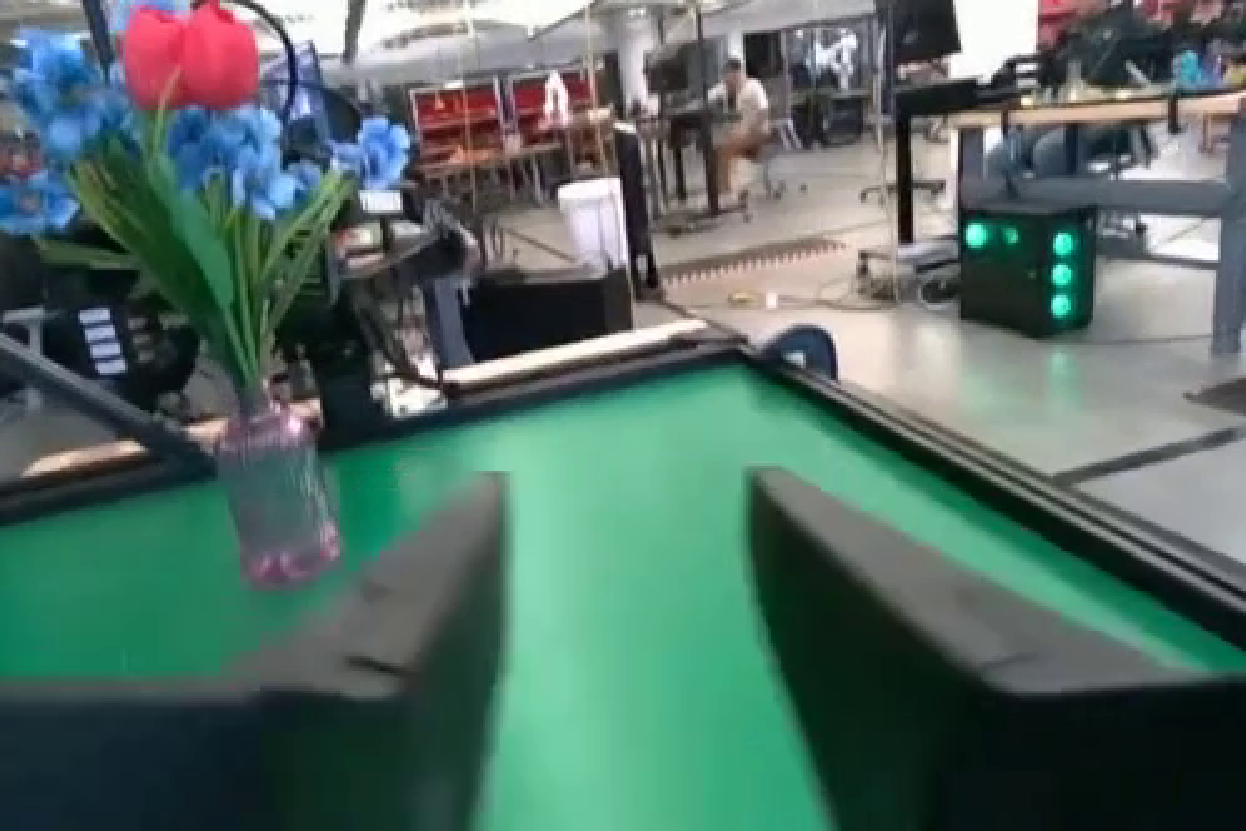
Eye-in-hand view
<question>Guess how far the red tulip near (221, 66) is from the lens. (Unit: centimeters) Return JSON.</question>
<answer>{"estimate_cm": 44.2}</answer>
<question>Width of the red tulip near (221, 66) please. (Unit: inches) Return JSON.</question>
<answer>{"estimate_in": 1.6}</answer>
